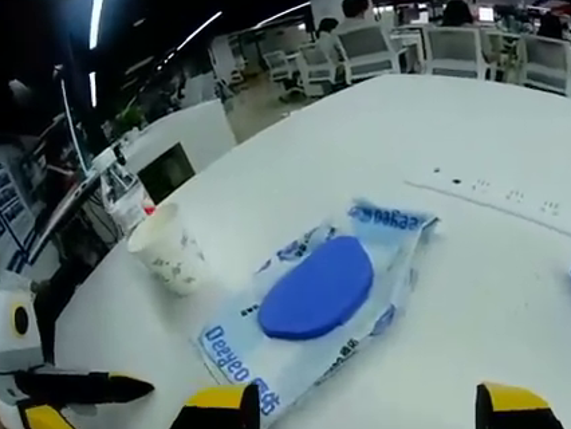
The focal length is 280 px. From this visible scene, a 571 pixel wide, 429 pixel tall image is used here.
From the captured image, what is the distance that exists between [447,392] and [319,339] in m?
0.098

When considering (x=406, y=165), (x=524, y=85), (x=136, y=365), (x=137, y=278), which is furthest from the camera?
(x=524, y=85)

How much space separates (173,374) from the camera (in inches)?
9.07

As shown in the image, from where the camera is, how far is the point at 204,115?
6.418 feet

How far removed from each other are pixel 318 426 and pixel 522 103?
696 millimetres

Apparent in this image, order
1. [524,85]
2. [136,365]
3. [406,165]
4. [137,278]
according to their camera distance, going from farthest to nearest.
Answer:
[524,85] > [137,278] > [406,165] > [136,365]

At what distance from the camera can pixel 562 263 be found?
155 millimetres

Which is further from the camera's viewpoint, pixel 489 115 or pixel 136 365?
pixel 489 115

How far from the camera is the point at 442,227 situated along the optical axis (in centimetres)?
24.4

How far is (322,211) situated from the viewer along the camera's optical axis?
33.3cm

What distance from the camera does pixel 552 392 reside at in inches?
3.61

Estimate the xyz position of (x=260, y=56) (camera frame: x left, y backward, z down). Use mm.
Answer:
(660, -4841, -2991)

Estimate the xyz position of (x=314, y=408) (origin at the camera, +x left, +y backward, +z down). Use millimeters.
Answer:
(-12, -162, 131)

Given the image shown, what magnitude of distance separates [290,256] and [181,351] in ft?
0.488

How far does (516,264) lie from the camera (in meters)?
0.178

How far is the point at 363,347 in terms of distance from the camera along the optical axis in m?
0.183

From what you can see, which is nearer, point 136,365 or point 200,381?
point 200,381

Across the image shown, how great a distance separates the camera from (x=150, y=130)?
7.803 ft

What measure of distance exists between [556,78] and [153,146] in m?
3.328

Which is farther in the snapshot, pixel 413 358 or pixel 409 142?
pixel 409 142

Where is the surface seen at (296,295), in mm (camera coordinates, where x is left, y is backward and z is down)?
(-8, -228, 66)

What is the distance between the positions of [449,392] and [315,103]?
29.43 inches

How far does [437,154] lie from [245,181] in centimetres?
30.6
